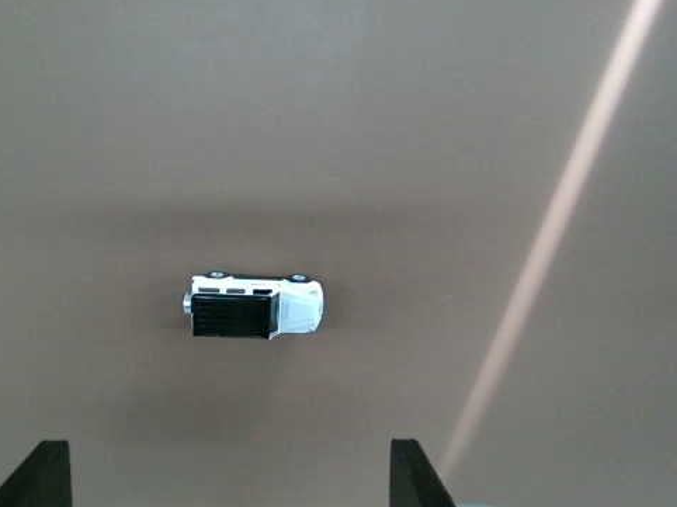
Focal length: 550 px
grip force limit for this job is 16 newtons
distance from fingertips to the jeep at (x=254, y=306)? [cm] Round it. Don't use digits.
thirty-three centimetres
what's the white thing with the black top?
it's a small toy car that looks like a jeep or suv.
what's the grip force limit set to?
the grip force limit is 16 newtons.
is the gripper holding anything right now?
no, the gripper is open and isn't holding or touching anything.
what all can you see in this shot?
there's a white and black toy car on a plain grey-brown surface, a streak of light, two dark gripper fingers, and a bit of something pale at the bottom edge.
